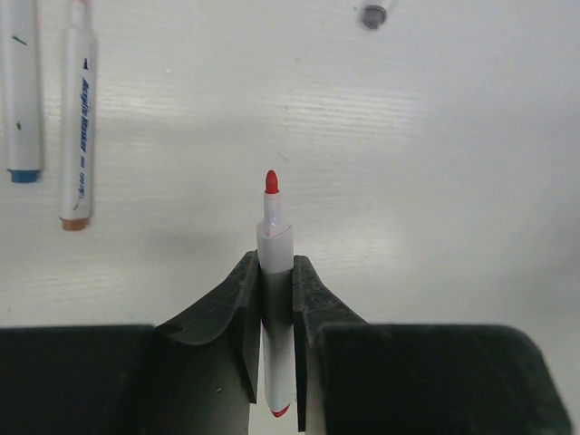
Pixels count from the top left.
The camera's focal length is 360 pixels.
1. Is it more than 5.1 cm from the camera to the spot at pixel [304, 316]?
Yes.
2. Identify the one closer to the camera: the spot at pixel [460, 196] or the spot at pixel [161, 148].
spot at pixel [161, 148]
3. Guess how far the spot at pixel [242, 123] is from the lens. Give it in cm. Leave out the unit.
18.9
4. Give the 3D distance separating the spot at pixel [9, 323] and the spot at pixel [323, 196]. Give it in cm. Leave out the unit.
18.2
5. Range to the spot at pixel [323, 196], in cm? Leave out the unit.
21.0
6. dist the spot at pixel [122, 259] to the spot at pixel [460, 196], in cm? Leave out the unit.
21.0
7. What distance separates the spot at pixel [9, 323] from the camera, in cm? Leave out the unit.
18.3
8. the depth at the spot at pixel [122, 259], in cm? Leave out the unit.
19.0
